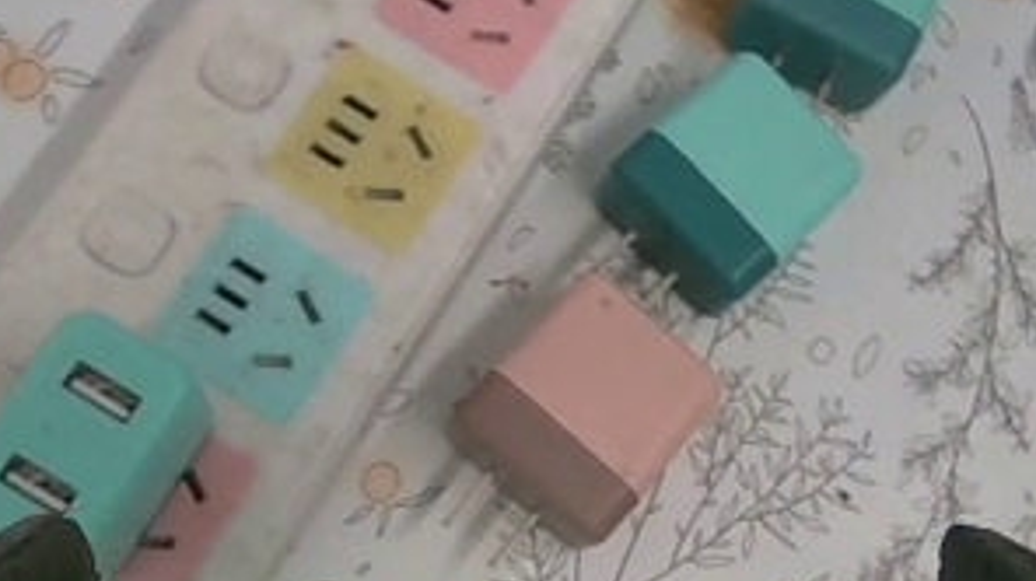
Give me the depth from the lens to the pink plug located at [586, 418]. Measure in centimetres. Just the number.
28
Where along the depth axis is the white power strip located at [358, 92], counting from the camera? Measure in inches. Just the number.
11
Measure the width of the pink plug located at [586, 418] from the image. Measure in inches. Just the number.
2
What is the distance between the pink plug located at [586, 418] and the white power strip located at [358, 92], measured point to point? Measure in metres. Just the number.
0.08
